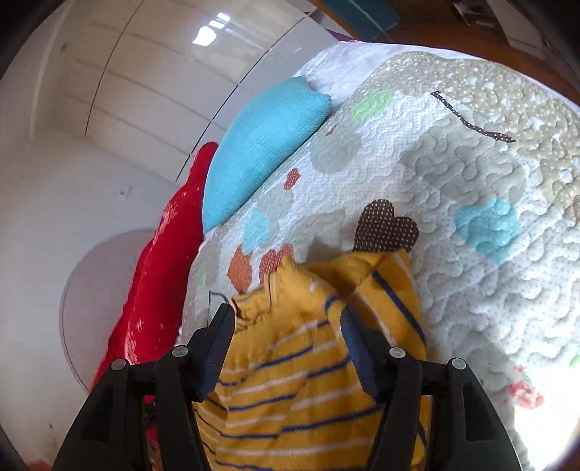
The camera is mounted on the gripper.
Please tell me the depth of the spot at column 167, row 296 as seen from the camera. (Unit: mm) Reply in plain English.
Depth: 615 millimeters.
Distance, the spot at column 280, row 126 to the spot at column 251, row 94 (mm)? Reply in plain English.
Approximately 1599 millimeters.
The spot at column 288, row 177 — depth (mm)? Reply in plain English.
Maybe 387 millimeters.
Check: the spot at column 251, row 94 nearer than 3000 millimeters to camera?
Yep.
